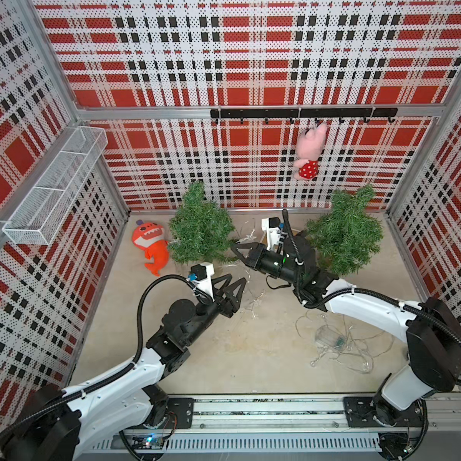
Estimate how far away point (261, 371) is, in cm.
82.8
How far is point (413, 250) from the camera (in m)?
1.129
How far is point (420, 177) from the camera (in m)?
1.085
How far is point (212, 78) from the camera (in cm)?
85.0
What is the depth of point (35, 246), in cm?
75.7
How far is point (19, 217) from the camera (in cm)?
65.1
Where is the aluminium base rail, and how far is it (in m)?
(272, 425), 0.739 m
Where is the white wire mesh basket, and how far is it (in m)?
(38, 220), 0.695 m
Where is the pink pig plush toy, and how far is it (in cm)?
(311, 143), 91.8 cm
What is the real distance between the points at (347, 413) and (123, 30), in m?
1.183
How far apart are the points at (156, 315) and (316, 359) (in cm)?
53.3
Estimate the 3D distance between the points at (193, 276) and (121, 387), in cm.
25.3
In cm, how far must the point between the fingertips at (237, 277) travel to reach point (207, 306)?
12.2
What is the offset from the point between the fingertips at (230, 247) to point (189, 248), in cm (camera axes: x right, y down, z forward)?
-11.9, 0.4, 3.9
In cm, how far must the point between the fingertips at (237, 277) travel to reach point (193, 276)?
14.5
